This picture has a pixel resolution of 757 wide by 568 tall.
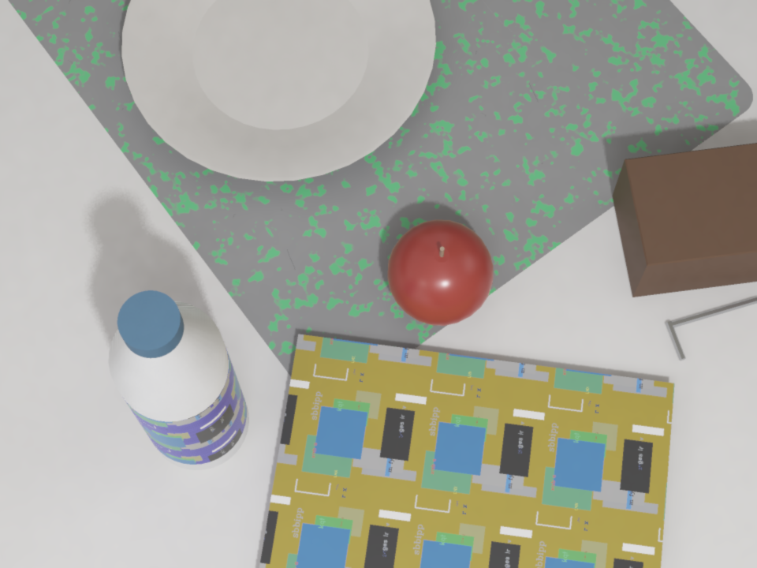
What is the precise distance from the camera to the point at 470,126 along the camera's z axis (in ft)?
3.076

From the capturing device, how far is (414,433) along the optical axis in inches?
33.74

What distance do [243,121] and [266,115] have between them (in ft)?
0.051

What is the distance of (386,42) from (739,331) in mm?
288

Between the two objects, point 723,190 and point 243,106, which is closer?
point 723,190

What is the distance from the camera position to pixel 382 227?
914mm

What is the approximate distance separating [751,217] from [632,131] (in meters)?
0.114

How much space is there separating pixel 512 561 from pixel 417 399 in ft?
0.356

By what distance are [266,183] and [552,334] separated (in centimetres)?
20.2

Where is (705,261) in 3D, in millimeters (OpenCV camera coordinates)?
(189, -13, 851)

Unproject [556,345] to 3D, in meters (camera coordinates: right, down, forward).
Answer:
(0.107, 0.037, 0.888)

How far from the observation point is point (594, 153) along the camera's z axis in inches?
36.61

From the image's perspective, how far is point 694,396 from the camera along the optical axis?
0.876 metres

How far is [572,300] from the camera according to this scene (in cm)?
89.7

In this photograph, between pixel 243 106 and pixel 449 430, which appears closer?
pixel 449 430

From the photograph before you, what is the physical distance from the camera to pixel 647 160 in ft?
2.844

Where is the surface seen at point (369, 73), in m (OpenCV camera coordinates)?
(-0.006, -0.135, 0.945)

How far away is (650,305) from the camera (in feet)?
2.938

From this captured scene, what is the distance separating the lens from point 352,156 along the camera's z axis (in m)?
0.909

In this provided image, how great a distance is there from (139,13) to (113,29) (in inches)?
1.08
